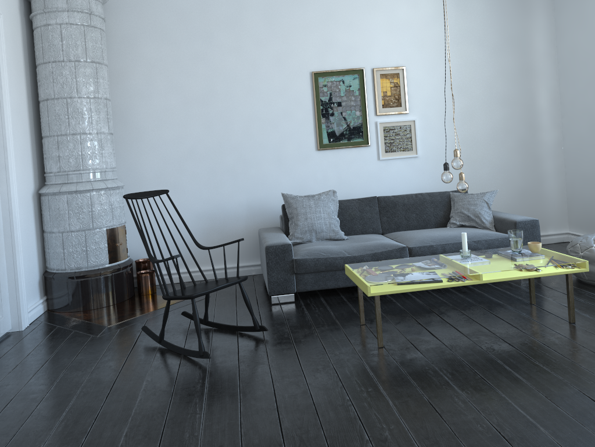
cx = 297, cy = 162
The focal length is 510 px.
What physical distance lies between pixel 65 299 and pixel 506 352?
3.47 meters

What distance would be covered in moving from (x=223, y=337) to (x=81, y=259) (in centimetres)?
168

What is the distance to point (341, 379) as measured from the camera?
2677 millimetres

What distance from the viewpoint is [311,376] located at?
2.74m

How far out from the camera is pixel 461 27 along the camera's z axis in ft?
18.1

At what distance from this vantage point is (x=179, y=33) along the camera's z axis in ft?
16.8

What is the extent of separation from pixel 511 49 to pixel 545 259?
614 cm

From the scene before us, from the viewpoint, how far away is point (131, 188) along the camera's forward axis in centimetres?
507

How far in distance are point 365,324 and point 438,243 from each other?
114cm

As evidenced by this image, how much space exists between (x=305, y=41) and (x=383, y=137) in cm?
129

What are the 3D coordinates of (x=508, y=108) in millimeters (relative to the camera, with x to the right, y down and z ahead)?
(2296, -586, 5577)

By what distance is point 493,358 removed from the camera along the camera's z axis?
9.14 feet

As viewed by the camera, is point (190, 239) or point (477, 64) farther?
point (477, 64)

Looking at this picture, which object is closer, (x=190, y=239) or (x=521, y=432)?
(x=521, y=432)

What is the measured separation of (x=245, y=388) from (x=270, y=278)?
4.77ft

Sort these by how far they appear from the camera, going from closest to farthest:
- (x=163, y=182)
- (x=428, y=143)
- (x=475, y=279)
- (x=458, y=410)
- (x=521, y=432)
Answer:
(x=521, y=432)
(x=458, y=410)
(x=475, y=279)
(x=163, y=182)
(x=428, y=143)

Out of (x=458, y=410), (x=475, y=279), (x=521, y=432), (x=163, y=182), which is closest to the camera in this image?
(x=521, y=432)

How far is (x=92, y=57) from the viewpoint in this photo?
4.51 metres

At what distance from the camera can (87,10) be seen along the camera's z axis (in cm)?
448

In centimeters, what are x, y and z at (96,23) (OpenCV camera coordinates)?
(-180, -124, 458)

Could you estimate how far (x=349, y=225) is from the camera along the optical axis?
489 centimetres

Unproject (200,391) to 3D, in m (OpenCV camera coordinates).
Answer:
(-0.51, 1.19, 2.66)

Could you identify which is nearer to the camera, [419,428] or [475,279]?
[419,428]
